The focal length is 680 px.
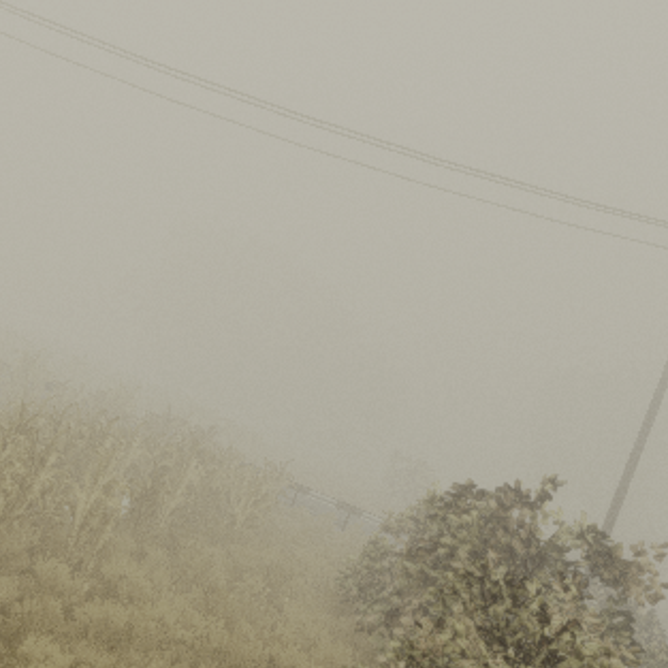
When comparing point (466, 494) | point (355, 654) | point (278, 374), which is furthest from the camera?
point (278, 374)

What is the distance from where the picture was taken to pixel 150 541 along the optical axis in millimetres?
11457

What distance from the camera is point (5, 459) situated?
28.5 ft

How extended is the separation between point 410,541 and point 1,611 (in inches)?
313

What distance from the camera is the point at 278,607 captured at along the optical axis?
41.1 feet

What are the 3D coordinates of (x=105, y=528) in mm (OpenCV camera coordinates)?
(-3377, 2831, 9676)

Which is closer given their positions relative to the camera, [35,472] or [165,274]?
[35,472]

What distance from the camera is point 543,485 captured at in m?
10.0

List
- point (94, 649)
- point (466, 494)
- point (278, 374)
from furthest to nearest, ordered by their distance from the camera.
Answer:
point (278, 374), point (466, 494), point (94, 649)

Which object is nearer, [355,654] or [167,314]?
[355,654]

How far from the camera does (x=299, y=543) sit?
18.0 metres

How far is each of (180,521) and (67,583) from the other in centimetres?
561

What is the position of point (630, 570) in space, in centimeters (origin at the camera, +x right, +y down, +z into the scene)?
(350, 287, 923)

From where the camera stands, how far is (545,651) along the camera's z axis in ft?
23.6

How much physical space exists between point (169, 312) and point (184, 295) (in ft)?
16.9

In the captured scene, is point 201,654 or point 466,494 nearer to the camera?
point 201,654
